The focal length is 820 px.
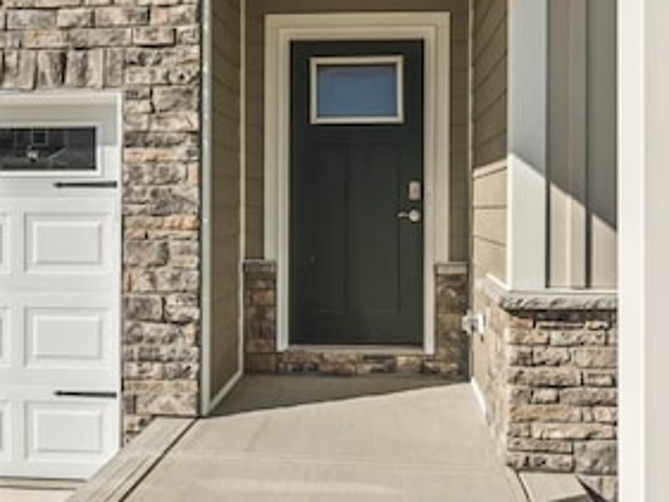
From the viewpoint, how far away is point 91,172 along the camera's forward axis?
14.0 feet

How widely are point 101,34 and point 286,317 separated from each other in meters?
2.13

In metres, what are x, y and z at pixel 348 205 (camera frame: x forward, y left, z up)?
(5.33, -0.09, 0.30)

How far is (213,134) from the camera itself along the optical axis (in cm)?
430

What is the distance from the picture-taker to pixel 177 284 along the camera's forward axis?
4199 millimetres

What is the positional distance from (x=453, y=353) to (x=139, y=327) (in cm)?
202

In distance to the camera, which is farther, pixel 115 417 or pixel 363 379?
pixel 363 379

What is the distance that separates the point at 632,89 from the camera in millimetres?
1780

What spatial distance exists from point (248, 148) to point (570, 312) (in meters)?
2.46

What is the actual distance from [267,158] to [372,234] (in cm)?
84

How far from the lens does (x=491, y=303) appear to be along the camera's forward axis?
3.93 m

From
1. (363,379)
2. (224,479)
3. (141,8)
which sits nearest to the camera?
(224,479)

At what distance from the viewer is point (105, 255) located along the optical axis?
14.0ft

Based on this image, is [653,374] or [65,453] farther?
[65,453]

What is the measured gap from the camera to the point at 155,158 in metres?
4.16

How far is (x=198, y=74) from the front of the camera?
163 inches

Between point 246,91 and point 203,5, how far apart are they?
3.16 feet

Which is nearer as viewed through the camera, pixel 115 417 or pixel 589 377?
pixel 589 377

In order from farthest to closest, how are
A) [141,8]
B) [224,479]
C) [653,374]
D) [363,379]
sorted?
[363,379], [141,8], [224,479], [653,374]

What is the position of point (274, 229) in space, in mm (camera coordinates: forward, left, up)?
(5274, 384, 143)

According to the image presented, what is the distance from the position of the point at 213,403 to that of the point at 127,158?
54.3 inches

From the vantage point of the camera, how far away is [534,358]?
3.46m

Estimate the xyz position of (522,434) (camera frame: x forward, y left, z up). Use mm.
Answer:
(3510, -797, -773)
